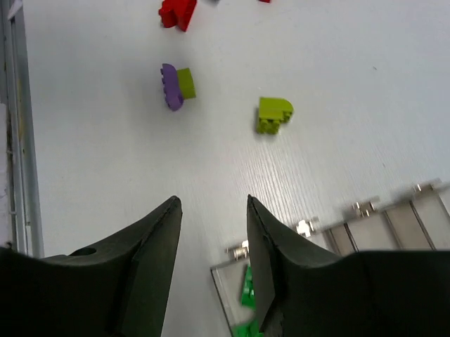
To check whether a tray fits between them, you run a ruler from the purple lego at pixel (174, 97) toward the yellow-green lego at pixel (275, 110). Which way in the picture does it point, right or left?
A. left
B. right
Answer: B
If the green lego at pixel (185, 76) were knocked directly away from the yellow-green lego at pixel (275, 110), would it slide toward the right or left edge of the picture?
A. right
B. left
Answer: B
